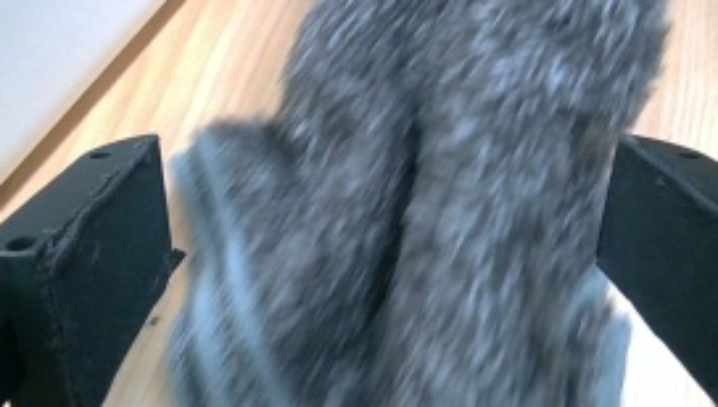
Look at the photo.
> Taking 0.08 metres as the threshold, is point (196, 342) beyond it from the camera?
yes
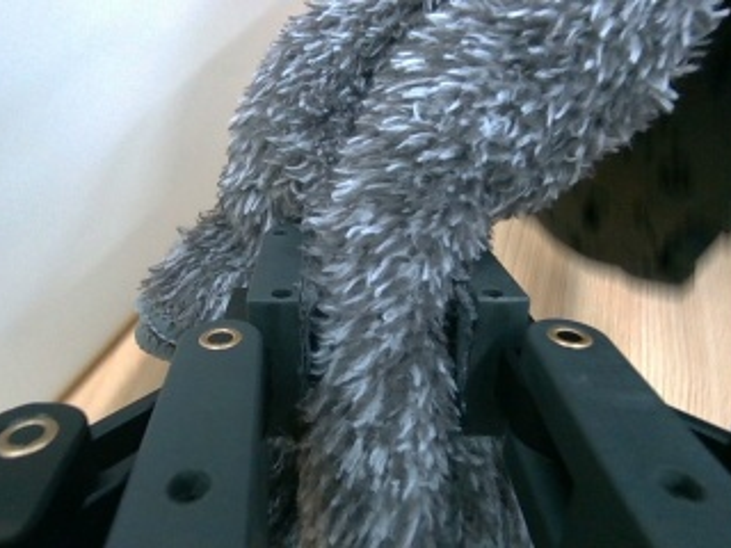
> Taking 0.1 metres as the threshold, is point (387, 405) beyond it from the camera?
no
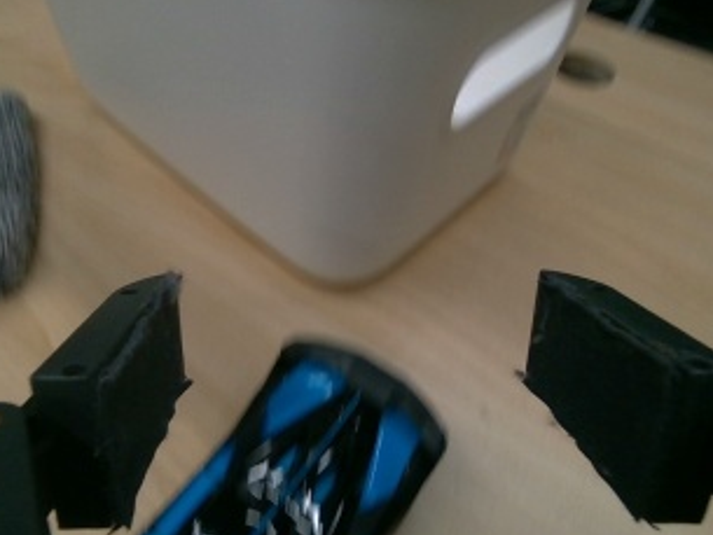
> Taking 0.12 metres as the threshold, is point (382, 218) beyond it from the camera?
yes
